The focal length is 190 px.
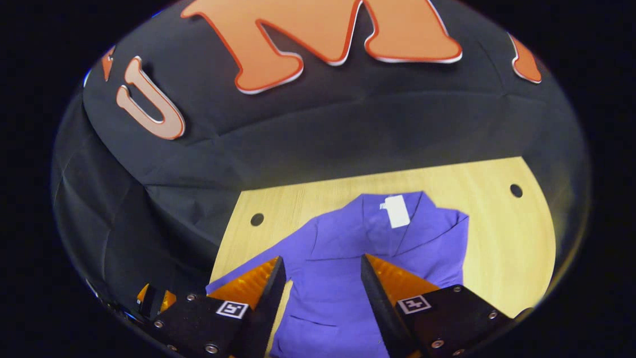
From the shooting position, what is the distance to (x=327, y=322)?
0.27 meters

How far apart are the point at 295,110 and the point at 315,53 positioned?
13.0cm

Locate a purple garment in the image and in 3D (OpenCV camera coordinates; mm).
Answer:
(342,260), at (58, 212, 377)

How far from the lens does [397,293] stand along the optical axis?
75mm

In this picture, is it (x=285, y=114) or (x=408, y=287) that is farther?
(x=285, y=114)

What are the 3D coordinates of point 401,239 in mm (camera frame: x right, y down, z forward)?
(195, 157, 373)

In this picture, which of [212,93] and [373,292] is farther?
[212,93]

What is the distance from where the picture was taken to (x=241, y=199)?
66.8cm

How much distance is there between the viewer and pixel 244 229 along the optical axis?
0.56 m

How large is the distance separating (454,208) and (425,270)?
0.21 m

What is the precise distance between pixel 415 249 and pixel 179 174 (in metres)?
0.71

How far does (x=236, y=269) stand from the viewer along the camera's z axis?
449 millimetres

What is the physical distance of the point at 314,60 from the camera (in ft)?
0.68

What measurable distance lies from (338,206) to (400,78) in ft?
1.32

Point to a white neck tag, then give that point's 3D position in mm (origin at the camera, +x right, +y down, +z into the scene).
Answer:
(397, 210), at (205, 90, 433)

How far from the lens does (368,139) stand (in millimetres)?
379

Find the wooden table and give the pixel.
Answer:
(496, 248)

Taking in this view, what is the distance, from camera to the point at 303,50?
0.623ft

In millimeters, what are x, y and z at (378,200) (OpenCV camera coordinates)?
(164, 66, 472)

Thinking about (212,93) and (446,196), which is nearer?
(212,93)
